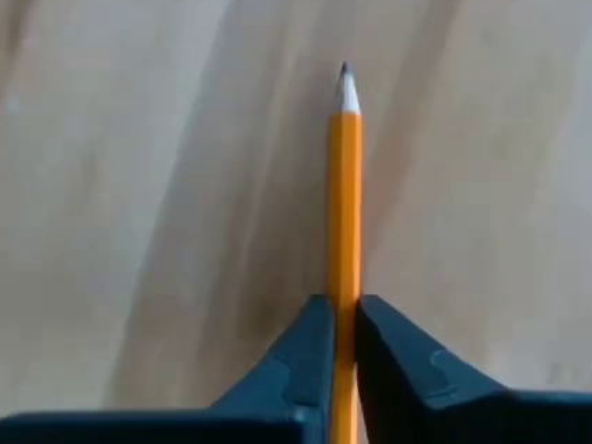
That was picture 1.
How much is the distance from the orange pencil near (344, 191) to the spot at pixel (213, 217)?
3.3 cm
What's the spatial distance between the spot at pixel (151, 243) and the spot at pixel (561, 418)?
9.1 cm
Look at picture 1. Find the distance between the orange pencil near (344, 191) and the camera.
9.4 cm
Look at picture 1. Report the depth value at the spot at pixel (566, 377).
10.8 cm
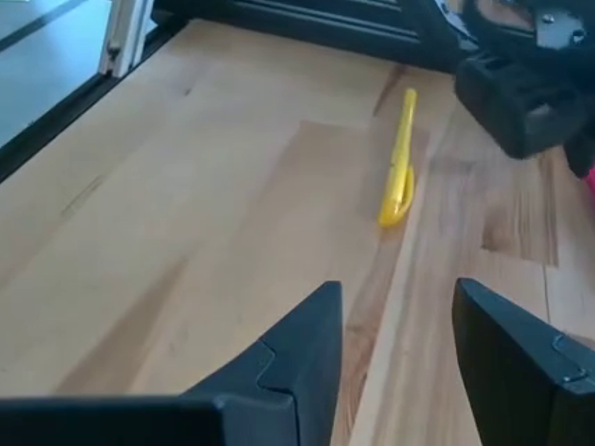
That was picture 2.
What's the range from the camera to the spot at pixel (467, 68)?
19.2 cm
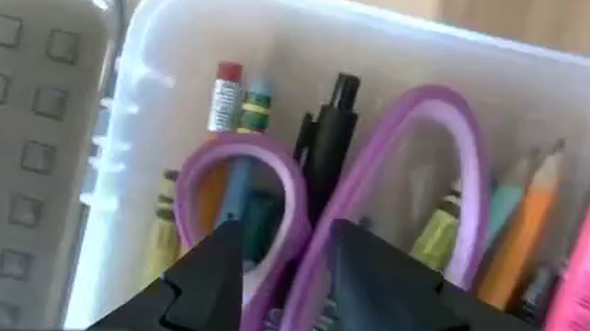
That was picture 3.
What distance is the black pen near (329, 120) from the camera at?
12.2 cm
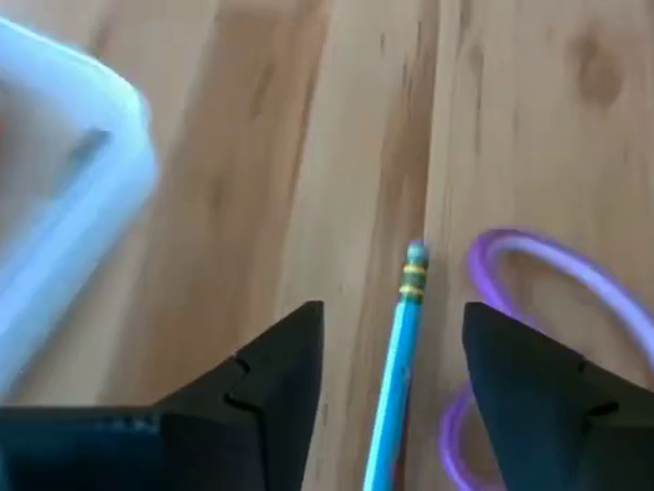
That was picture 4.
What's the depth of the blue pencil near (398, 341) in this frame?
12.8 cm
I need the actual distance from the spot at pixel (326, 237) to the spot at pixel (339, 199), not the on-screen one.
1.4 cm
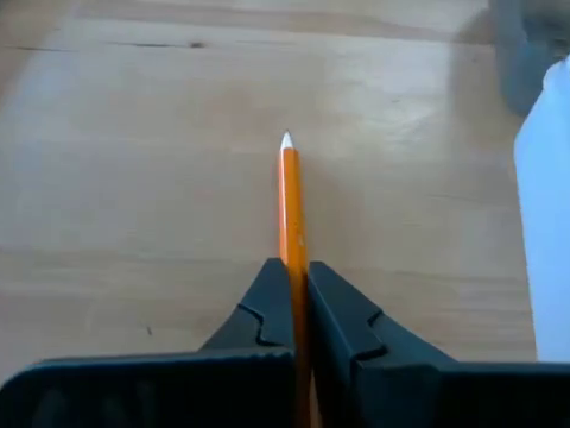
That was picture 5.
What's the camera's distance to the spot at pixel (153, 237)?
11.1 cm
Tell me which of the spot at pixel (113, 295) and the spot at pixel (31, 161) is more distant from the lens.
the spot at pixel (31, 161)
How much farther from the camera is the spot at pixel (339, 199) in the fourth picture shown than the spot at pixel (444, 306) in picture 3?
8.0 cm
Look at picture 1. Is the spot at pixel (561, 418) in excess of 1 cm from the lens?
yes
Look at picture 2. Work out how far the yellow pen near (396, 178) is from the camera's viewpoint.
26.5 cm
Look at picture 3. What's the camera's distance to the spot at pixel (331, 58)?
13.3 cm
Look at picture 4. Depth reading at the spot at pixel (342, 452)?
12.2 cm
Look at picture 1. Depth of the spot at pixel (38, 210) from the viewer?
10.5 cm
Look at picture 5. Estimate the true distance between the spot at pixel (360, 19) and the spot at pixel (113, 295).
15.4 cm
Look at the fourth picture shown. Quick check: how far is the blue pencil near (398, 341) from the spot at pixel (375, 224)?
3.9 cm
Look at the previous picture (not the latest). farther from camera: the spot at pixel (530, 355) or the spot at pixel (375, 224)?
the spot at pixel (375, 224)
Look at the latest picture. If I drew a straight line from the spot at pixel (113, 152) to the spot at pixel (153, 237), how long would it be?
3.9 cm
